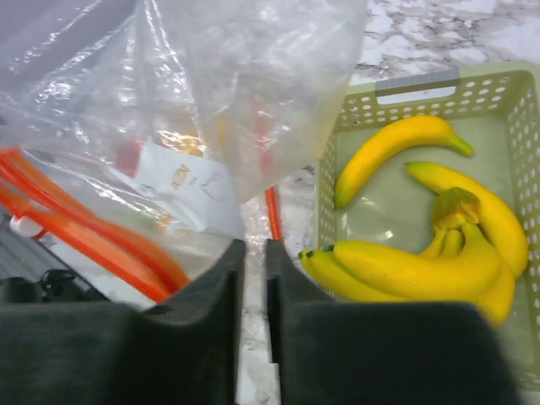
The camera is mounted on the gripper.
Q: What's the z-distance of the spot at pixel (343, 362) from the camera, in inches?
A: 1.2 inches
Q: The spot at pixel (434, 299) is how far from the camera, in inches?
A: 10.8 inches
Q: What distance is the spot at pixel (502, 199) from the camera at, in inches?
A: 13.9 inches
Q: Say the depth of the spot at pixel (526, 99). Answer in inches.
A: 12.2 inches
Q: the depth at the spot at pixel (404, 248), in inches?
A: 14.8 inches
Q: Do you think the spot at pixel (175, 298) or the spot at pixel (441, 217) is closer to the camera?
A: The spot at pixel (175, 298)
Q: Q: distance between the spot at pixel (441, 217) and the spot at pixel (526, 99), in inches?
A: 5.3 inches
